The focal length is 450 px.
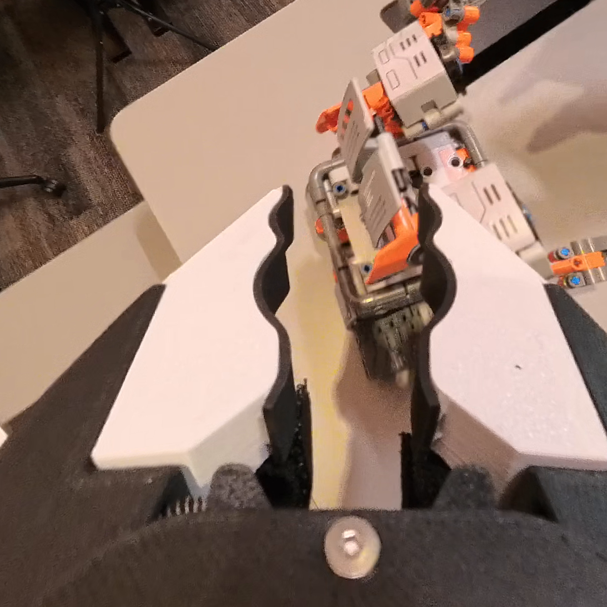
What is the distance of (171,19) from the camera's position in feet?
5.36

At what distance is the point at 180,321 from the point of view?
89 millimetres

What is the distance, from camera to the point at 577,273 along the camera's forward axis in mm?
227

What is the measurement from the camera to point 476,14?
18.8cm

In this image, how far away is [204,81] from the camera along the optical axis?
1.332 ft

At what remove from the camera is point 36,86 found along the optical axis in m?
1.71

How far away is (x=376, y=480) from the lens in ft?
1.07

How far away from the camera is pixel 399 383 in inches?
12.95

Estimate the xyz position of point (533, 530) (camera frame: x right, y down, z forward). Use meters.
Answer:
(0.027, 0.025, 0.052)

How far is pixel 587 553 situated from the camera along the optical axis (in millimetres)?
50

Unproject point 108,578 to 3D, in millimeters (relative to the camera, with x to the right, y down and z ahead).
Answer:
(-19, 27, 55)
